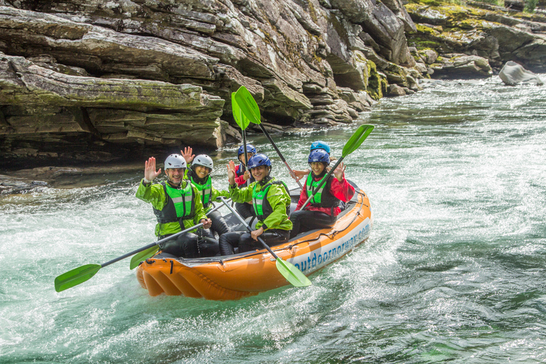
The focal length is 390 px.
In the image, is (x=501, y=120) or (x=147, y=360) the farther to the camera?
(x=501, y=120)

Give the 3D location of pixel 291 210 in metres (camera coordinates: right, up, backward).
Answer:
(0.28, -0.43, -5.82)

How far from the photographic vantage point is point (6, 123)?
28.8 feet

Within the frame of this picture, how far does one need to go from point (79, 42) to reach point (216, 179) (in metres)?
4.14

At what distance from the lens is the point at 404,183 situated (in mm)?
8609

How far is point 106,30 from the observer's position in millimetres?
8836

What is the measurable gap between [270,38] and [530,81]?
77.8ft

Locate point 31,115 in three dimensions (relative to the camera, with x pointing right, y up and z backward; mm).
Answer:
(-5446, 1500, -8875)

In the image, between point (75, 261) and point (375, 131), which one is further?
point (375, 131)

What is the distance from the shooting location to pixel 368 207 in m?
6.16

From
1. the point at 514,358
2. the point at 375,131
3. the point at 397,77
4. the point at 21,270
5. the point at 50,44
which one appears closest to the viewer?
the point at 514,358

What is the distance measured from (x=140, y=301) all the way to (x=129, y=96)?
18.3 feet

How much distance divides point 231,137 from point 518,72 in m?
24.3

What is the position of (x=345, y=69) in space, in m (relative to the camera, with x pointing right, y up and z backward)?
(3.47, 5.37, -18.75)

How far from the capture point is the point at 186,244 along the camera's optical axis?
4.43m

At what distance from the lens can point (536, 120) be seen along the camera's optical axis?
46.3ft

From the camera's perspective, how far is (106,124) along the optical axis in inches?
380

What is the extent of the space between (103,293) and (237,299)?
1.63 metres

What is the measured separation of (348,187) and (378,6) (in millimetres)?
21909

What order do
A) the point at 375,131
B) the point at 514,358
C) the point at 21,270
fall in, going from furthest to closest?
the point at 375,131, the point at 21,270, the point at 514,358

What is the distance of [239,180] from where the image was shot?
646cm

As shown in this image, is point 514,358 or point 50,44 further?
point 50,44

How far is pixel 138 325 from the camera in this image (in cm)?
399
